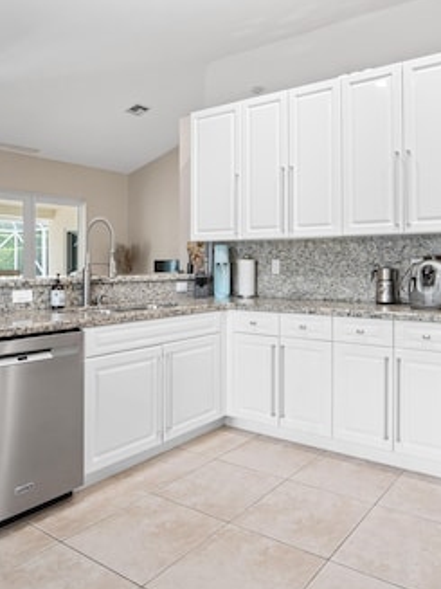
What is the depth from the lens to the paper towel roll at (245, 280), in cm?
410.2
